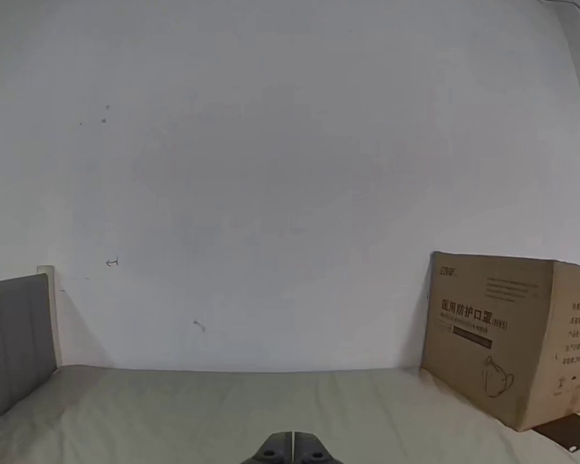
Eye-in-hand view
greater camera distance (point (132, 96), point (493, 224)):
Point (493, 224).
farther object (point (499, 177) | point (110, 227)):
Point (499, 177).
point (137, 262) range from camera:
105.3 cm.
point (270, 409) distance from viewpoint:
77.8 cm.
